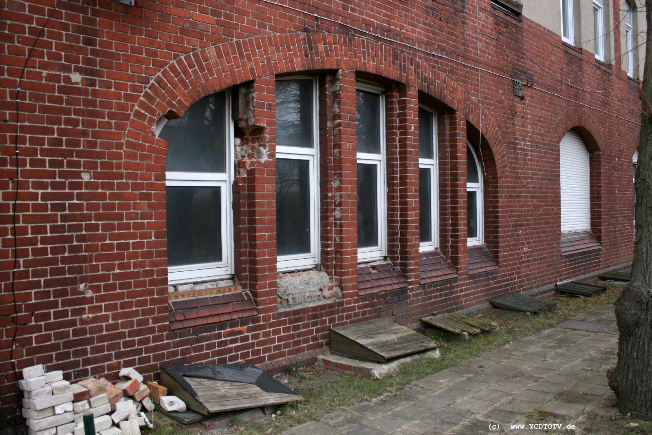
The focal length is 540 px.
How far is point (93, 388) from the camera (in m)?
4.129
